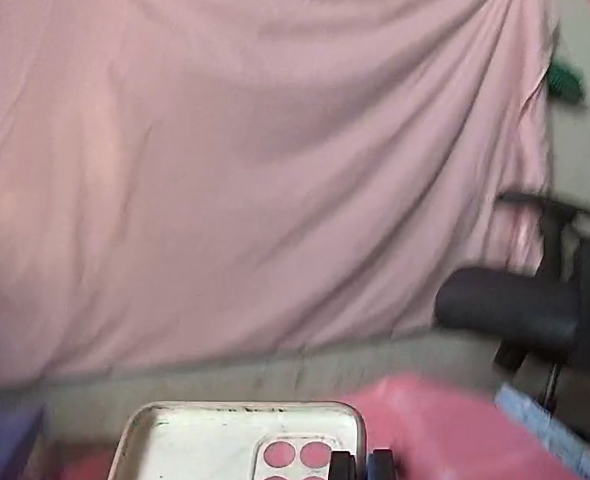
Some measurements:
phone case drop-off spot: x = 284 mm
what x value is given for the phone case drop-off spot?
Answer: 284 mm
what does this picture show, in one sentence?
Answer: it shows an off-white phone case near the bottom edge with a draped pink cloth behind it and part of a black chair on the right.
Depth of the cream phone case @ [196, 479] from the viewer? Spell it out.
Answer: Twelve centimetres.
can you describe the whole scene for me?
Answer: a pale phone case with round camera cutouts stands at the bottom of the view, in front of some bright pink material. behind it a big light pink cloth hangs across a pale wall. on the right there's part of a black office-style chair, and the background is a bit blurry.
